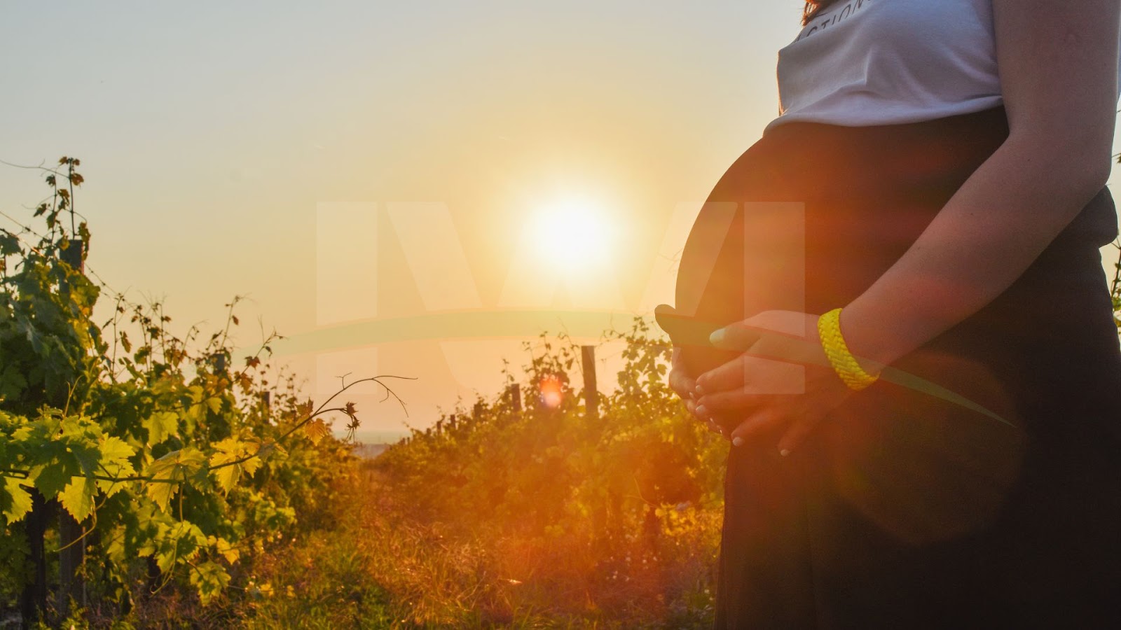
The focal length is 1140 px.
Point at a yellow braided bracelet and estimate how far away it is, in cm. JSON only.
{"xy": [841, 352], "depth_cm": 86.3}
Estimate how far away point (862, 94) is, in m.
0.94
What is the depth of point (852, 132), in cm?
94.6
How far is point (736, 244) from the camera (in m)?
1.02
